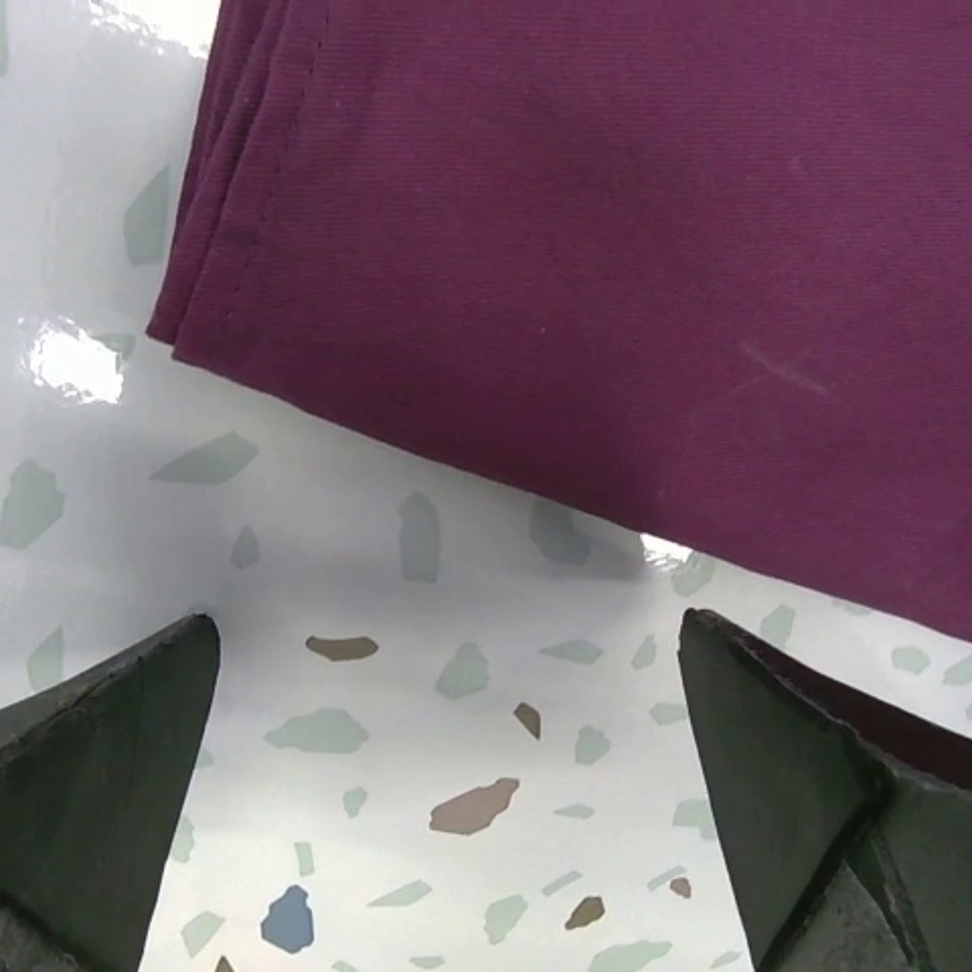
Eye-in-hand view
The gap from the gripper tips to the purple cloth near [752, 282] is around 8.3 cm.
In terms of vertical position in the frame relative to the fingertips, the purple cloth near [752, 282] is further up.
